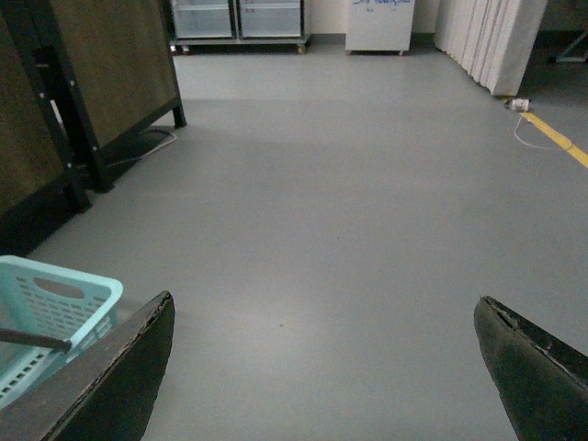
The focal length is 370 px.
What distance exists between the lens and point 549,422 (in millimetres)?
74

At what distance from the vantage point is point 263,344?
2.408 ft

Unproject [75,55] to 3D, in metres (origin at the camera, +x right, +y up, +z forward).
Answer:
(-0.655, 0.508, 1.086)

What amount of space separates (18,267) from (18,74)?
0.58 metres

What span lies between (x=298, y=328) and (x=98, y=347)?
71.7 centimetres

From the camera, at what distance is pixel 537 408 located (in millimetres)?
77

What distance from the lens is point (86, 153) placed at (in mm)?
1183

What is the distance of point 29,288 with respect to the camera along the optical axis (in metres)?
0.67

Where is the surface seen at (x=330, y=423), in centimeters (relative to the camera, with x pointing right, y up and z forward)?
(5.9, -32.8, 60.2)

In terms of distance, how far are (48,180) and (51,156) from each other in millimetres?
71

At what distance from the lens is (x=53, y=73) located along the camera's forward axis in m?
1.04

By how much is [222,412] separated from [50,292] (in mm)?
377

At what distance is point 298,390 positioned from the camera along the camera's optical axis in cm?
65.2

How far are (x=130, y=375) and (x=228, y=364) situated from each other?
0.67m

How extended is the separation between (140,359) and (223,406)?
0.63m

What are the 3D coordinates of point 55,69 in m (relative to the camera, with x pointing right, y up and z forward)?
(-0.684, 0.446, 1.037)

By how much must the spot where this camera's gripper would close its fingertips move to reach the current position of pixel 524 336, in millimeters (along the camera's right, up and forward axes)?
(43, -2, -20)

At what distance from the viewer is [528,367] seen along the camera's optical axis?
0.08m

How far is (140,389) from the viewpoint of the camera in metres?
0.08
